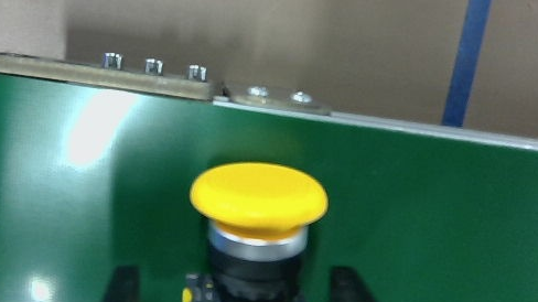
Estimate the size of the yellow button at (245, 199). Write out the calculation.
Real span ≈ 4.7 cm
Edge pixels: (190, 195), (327, 205)
Span in pixels = √((327 − 190)² + (205 − 195)²) = 137 px
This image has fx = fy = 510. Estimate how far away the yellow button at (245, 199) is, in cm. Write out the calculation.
Distance from the camera = focal length × real span / span in pixels = 510 × 4.7 / 137 = 17.5 cm
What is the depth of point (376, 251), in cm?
18.4
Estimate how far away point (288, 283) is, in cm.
17.1
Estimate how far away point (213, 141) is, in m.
0.18
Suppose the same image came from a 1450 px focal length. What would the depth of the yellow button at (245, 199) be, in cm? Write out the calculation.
Distance from the camera = focal length × real span / span in pixels = 1450 × 4.7 / 137 = 49.7 cm
